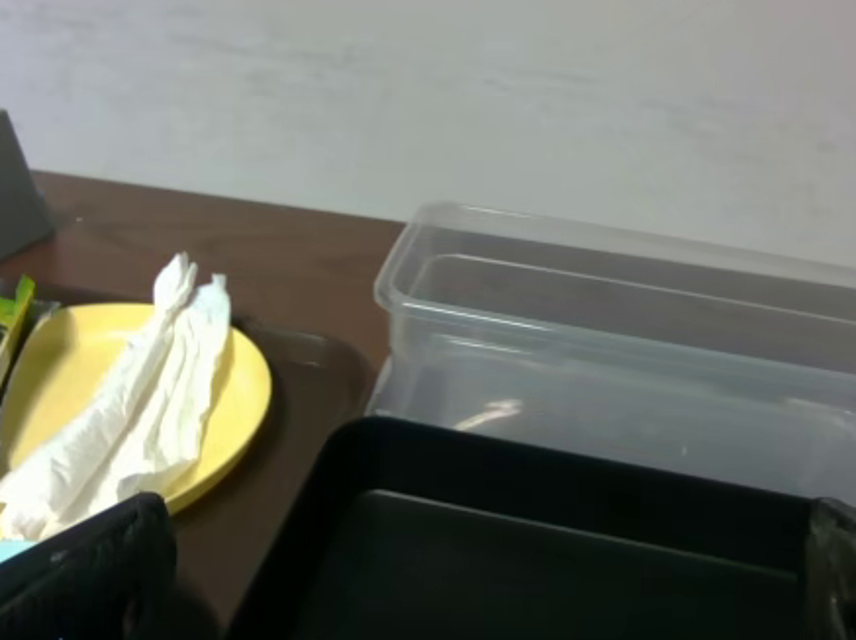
- how far forward must the claw go to be level with the plate at (x=77, y=341)
- Estimated 26.2 centimetres.
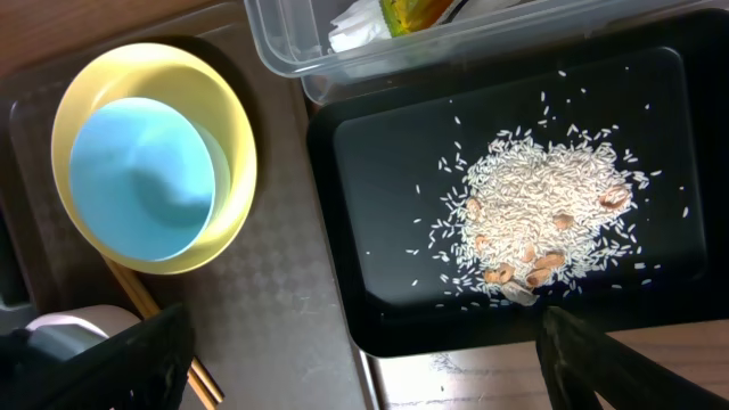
- how far forward must the claw go to be level with the black tray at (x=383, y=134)
- Estimated 20.9 centimetres.
